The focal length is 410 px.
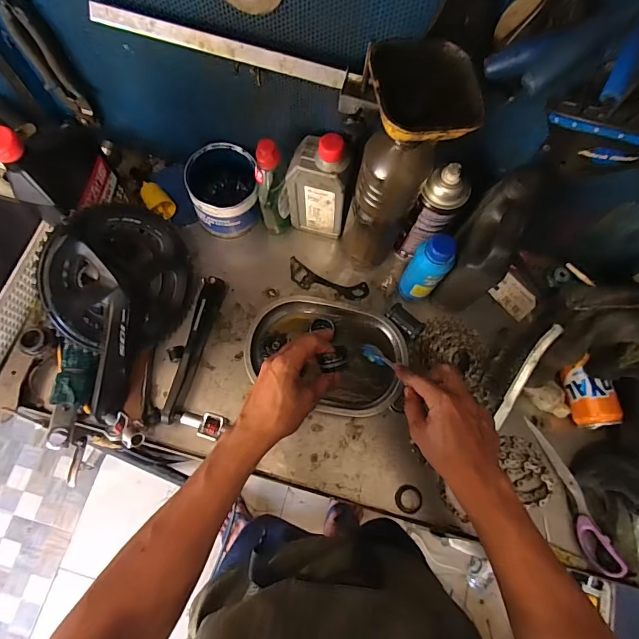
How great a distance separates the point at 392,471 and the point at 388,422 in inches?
2.49

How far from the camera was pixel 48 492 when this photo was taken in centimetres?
130.5

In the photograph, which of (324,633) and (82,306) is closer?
(324,633)

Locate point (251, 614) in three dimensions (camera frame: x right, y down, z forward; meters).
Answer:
(-0.055, 0.240, 0.336)

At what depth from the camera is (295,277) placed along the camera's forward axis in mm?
631

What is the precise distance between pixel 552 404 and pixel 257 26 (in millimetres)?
572

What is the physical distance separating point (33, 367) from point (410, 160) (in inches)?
22.04

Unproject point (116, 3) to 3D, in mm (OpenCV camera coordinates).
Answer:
(-215, -334, 438)

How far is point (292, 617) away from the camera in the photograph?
1.120 feet

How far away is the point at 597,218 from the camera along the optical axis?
55.7cm

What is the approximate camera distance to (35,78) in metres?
0.563

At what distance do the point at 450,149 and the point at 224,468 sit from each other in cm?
42.9

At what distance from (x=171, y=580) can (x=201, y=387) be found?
0.262 metres

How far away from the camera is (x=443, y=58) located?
347 millimetres

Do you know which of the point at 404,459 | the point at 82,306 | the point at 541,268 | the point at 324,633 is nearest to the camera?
the point at 324,633

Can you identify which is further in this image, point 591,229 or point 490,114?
point 591,229

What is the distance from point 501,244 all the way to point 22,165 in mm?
503

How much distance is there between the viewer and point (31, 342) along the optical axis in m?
0.552

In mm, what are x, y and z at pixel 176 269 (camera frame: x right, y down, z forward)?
(-202, -70, 586)

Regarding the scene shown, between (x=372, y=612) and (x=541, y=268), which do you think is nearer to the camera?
(x=372, y=612)

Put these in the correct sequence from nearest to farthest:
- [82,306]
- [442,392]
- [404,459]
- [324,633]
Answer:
[324,633] → [442,392] → [82,306] → [404,459]

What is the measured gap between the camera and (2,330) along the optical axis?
551 mm

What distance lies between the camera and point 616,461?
536 millimetres
